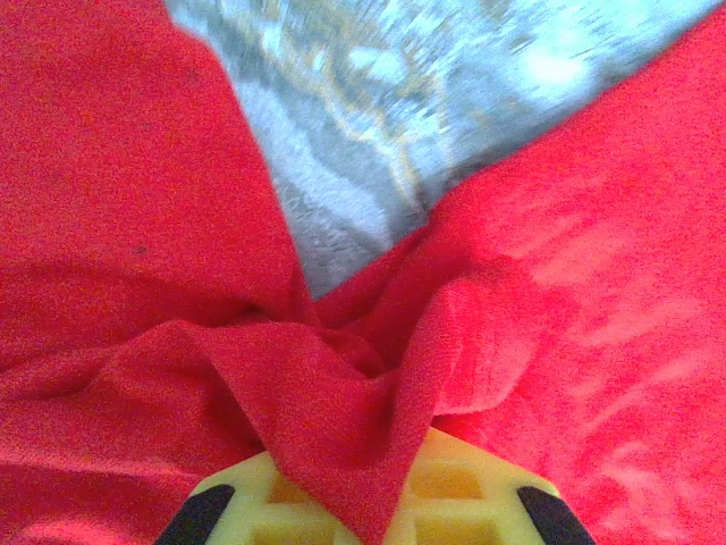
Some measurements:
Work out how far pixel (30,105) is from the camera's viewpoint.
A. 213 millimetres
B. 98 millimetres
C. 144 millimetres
B. 98 millimetres
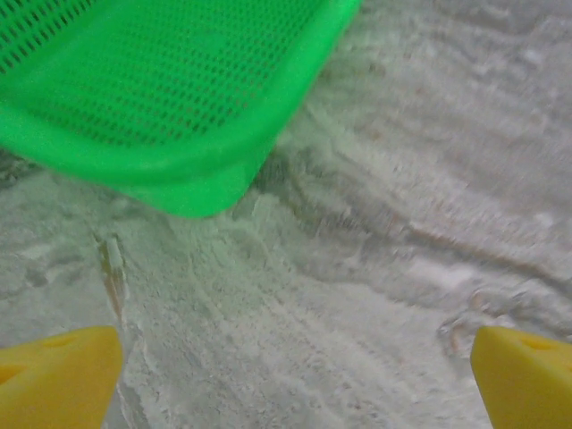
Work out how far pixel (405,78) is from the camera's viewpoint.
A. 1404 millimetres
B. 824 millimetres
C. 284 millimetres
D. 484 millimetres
C. 284 millimetres
